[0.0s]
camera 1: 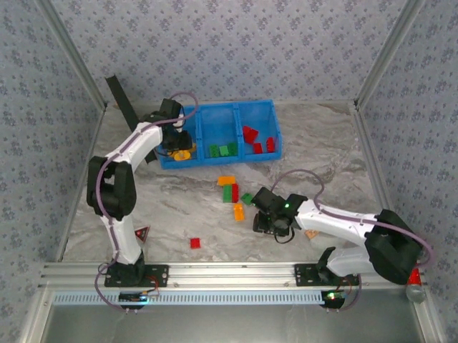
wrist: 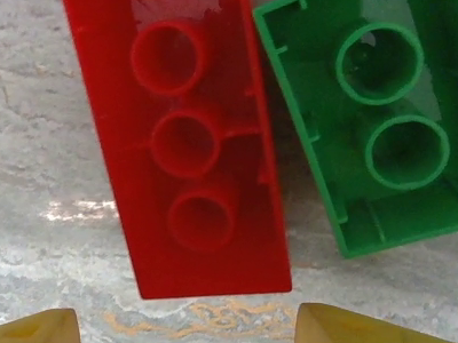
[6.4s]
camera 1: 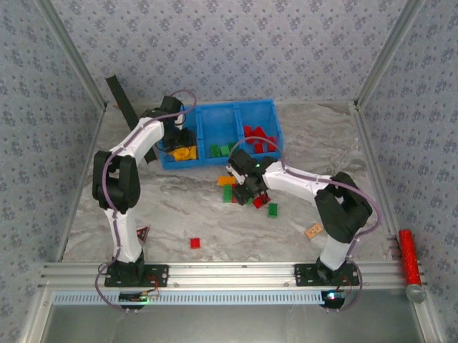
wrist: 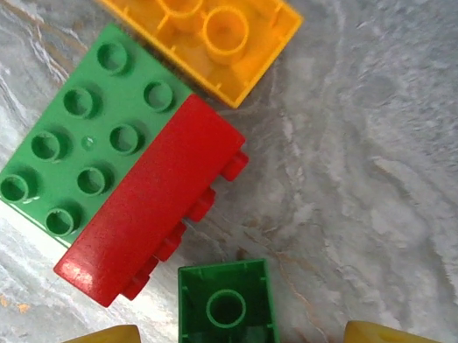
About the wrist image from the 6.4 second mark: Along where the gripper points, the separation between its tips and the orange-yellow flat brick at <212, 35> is 4 cm.
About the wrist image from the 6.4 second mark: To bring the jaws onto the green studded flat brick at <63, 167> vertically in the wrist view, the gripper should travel 4 cm up.
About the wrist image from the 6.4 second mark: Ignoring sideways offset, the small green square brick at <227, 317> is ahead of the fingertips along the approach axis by 2 cm.
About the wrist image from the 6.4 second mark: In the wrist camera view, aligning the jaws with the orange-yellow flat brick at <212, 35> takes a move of 1 cm left and 8 cm up.
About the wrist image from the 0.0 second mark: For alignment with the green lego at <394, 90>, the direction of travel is right.
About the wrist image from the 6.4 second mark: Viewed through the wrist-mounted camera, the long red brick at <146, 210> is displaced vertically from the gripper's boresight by 3 cm up.
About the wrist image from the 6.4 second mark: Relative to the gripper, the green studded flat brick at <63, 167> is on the left.
